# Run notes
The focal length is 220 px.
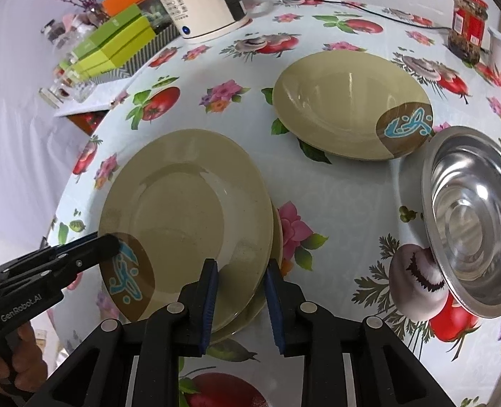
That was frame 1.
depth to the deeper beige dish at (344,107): 170mm
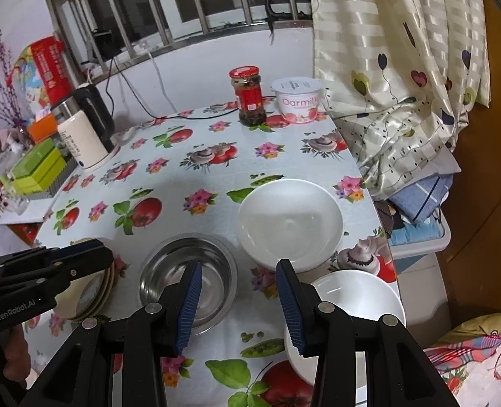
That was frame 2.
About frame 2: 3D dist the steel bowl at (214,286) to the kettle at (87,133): 530mm
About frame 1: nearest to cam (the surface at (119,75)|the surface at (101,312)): the surface at (101,312)
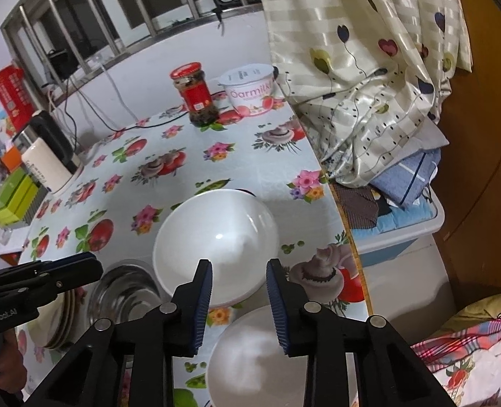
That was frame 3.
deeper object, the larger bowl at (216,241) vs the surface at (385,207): the surface at (385,207)
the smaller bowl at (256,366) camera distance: 135mm
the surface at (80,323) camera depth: 219mm
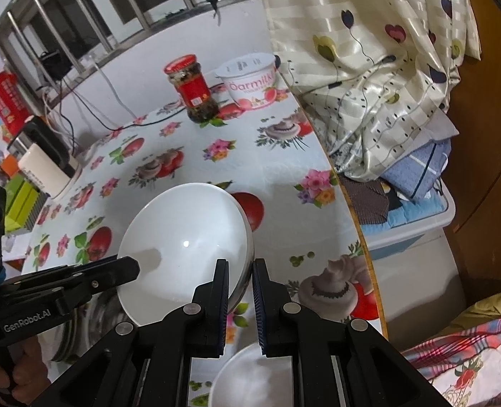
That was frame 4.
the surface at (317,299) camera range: 185mm
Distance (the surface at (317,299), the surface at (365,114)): 393mm
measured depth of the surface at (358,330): 62mm
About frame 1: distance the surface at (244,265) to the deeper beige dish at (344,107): 156mm
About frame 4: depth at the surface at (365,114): 396mm
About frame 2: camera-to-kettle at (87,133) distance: 455mm
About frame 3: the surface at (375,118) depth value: 395mm
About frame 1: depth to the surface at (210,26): 301mm
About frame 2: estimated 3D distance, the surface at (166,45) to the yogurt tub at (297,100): 506mm
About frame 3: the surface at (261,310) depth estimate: 147mm
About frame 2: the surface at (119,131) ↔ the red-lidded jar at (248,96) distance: 665mm
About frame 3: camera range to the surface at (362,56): 374mm
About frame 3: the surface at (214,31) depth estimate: 485mm
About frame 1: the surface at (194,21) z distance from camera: 288mm
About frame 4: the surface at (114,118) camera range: 634mm
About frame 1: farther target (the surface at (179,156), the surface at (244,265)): the surface at (179,156)
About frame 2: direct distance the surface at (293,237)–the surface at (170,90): 699mm
